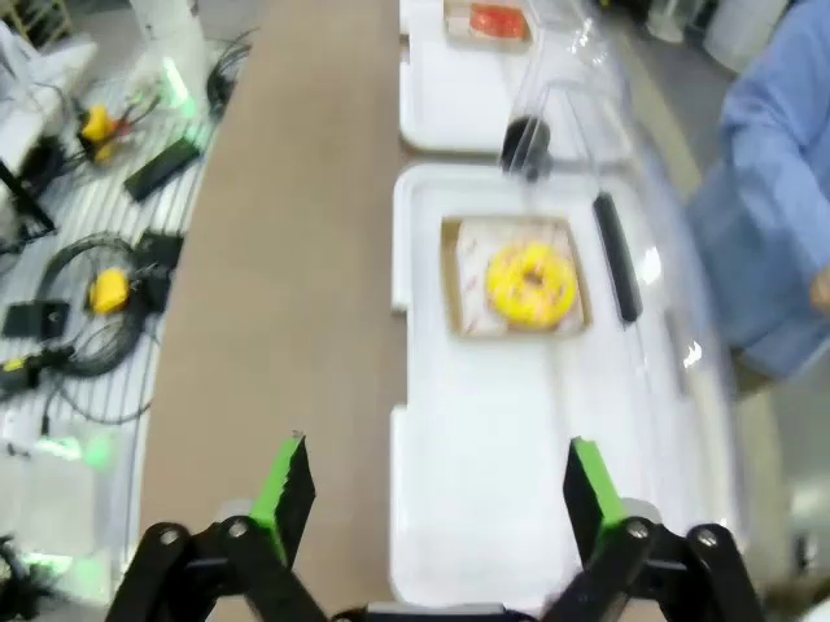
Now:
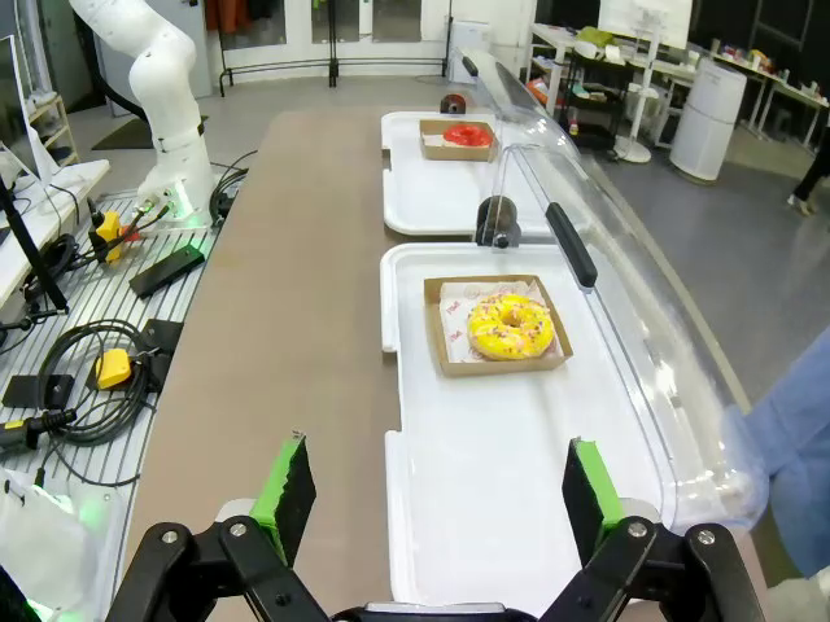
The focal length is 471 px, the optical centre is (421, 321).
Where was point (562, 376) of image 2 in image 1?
[580, 343]
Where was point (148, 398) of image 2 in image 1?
[146, 320]
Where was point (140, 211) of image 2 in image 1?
[130, 103]
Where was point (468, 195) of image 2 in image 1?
[496, 98]
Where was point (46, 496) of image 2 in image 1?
[50, 449]
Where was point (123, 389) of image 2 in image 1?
[121, 311]
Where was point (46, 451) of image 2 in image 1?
[47, 389]
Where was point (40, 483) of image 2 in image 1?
[45, 432]
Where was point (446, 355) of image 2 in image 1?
[460, 314]
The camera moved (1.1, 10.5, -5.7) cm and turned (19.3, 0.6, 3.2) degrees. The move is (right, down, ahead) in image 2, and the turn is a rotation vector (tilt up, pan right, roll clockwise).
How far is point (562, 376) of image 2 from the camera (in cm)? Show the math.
In image 1: (580, 343)
Lens distortion: small
Corrected for the turn = (580, 343) rotated by (-19.3, -0.6, -3.2) degrees = (592, 501)
Shift in y = 501 - 376 = 125 px
Pixels from centre = 501 - 321 = 180 px
Depth = (focal length * move down - pixels from centre * move ahead) / shift = (471 * 10.5 - 180 * (-5.7)) / 125 = (4945.5 - (-1026)) / 125 = 5971.5 / 125 = 47.8 cm
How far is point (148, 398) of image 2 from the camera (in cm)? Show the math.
In image 1: (146, 320)
Lens distortion: too large to triangulate
Estimated depth ≈ 61.4 cm
